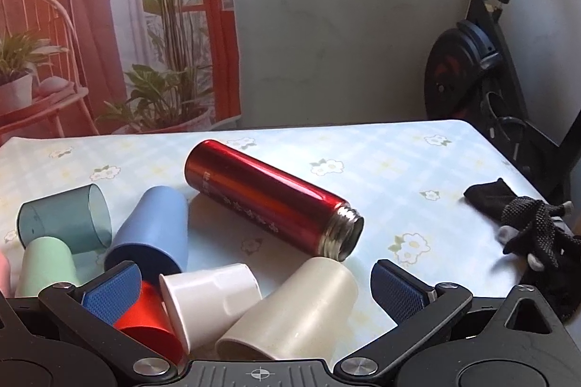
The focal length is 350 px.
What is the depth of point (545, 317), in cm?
6.0
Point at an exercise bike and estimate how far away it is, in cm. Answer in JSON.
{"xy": [470, 74], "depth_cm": 91.4}
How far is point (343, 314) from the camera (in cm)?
22.2
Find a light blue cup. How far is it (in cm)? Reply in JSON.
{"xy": [152, 237], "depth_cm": 25.5}
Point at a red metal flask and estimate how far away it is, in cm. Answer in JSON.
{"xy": [310, 217], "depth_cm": 29.1}
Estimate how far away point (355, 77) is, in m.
1.361
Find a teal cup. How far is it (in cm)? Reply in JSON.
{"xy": [76, 215], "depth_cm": 29.5}
